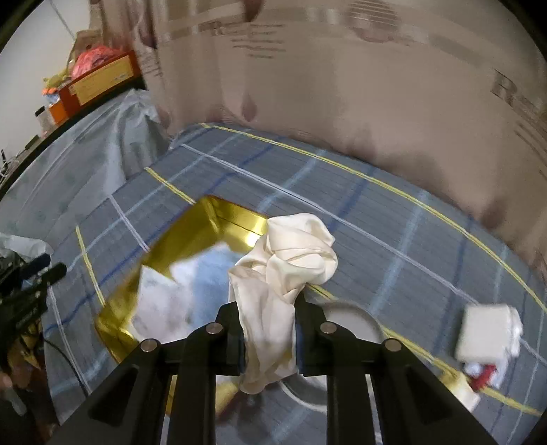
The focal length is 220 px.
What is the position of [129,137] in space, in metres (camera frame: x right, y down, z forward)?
(-0.563, -0.339, 0.667)

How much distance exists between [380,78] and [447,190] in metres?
0.216

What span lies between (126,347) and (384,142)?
0.489 metres

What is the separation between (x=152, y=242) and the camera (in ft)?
0.989

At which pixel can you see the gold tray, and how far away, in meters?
(208,221), 0.309 meters

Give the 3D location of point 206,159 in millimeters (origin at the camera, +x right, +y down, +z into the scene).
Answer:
(-141, -135, 434)

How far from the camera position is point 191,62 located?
40.6cm

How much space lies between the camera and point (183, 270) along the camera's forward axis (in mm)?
228

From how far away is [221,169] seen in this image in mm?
404

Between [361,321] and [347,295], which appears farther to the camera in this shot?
[347,295]

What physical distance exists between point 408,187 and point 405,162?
0.146 feet

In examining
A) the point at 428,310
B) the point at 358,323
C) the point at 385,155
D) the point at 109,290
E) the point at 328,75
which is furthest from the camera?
the point at 385,155

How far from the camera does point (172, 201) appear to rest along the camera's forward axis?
35.9cm

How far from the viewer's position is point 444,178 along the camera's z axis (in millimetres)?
277

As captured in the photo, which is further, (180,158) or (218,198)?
(180,158)

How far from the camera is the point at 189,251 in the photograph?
285mm

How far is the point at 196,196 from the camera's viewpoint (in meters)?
0.360

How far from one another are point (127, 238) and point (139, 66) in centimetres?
74.9
